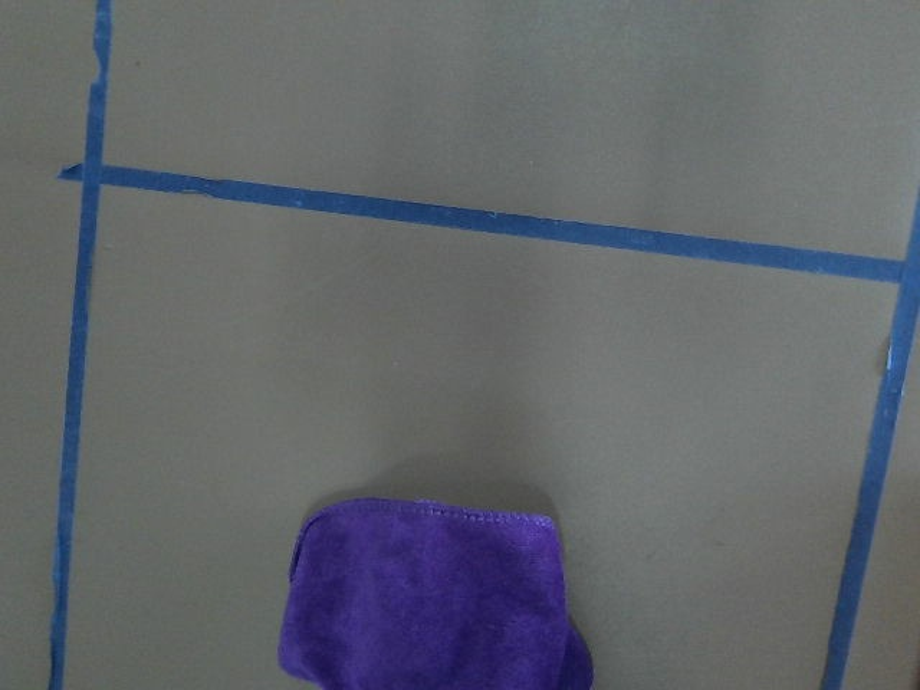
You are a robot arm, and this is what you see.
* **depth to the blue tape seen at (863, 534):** 30.9cm
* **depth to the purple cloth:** 31.7cm
